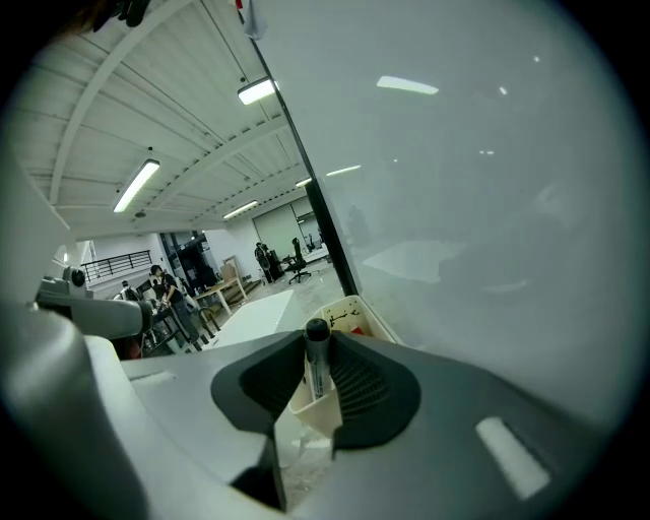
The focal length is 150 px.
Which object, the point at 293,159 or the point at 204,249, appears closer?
the point at 293,159

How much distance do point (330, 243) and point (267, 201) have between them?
442.0 cm

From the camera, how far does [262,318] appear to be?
1312 millimetres

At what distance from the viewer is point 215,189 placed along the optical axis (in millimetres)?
2923

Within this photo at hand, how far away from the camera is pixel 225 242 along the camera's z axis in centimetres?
419.9

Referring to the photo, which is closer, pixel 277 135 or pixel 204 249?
pixel 277 135

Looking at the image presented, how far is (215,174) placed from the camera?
241.5cm

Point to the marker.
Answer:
(317, 365)

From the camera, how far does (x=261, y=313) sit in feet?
4.68

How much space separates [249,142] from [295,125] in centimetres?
256.7

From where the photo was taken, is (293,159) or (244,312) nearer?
(244,312)

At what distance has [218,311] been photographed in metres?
3.94

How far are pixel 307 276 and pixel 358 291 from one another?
3.99 meters

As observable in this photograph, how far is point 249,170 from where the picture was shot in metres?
2.89

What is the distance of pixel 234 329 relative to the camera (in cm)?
126.5

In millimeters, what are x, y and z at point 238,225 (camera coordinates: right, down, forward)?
(-2492, -889, 4126)

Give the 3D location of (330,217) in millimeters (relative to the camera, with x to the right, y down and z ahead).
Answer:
(10, -52, 203)

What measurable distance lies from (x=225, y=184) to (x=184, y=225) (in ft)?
6.59
